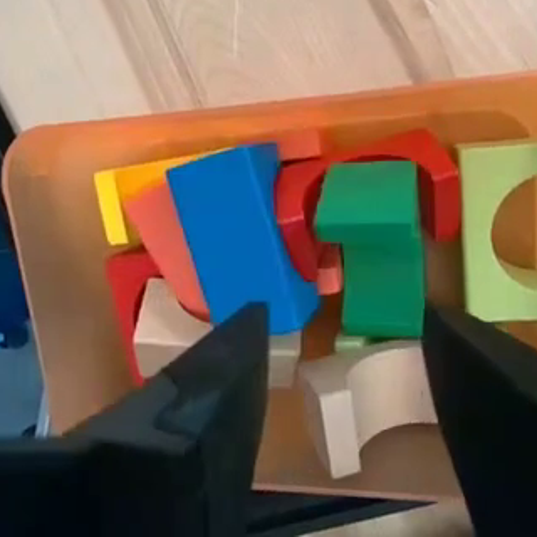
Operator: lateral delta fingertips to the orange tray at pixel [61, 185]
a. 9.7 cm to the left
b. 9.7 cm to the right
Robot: a.
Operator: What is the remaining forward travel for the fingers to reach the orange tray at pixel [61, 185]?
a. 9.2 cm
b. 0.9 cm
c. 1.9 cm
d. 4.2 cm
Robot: a.
